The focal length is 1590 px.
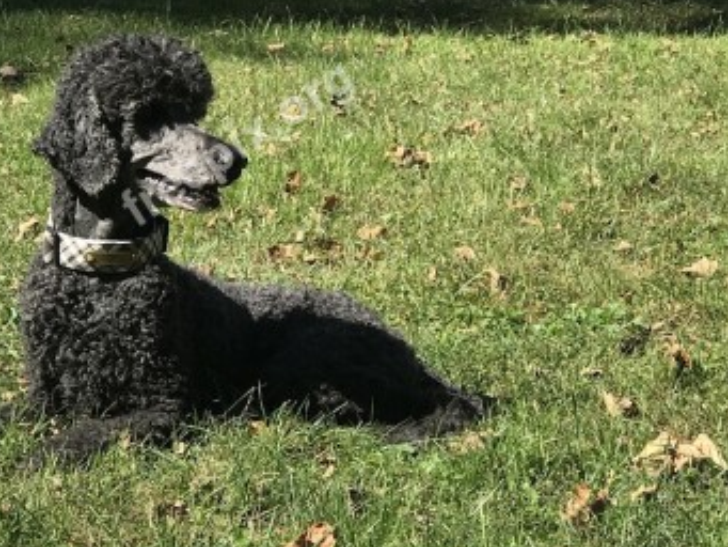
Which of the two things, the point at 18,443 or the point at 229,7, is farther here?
the point at 229,7

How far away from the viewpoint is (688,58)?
33.0ft

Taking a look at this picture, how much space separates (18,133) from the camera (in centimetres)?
814

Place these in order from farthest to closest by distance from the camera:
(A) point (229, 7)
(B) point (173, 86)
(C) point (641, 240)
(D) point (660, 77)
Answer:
(A) point (229, 7) > (D) point (660, 77) > (C) point (641, 240) > (B) point (173, 86)

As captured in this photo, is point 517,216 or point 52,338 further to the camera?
point 517,216

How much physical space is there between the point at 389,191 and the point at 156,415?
3.07 metres

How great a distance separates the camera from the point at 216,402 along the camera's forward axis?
190 inches

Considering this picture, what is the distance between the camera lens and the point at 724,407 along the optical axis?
5.15 meters

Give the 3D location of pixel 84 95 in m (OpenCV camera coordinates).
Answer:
(-0.73, -0.46, 4.09)

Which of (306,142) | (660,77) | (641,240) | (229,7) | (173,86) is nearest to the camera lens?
(173,86)

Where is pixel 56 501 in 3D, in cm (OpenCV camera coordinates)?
(-83, 61, 427)

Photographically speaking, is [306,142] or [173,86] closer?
[173,86]

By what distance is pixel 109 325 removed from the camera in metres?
4.35

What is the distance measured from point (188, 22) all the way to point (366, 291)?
205 inches

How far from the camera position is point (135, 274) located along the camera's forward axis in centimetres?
429

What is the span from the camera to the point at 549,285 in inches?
247

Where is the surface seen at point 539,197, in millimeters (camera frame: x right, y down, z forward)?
(796, -347, 7284)

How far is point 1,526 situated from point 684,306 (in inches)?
117

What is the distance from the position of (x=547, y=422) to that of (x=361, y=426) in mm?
586

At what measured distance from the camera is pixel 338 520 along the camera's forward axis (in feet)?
14.0

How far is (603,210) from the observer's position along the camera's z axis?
714 centimetres

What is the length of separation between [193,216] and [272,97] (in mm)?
2032

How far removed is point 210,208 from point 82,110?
1.37 ft
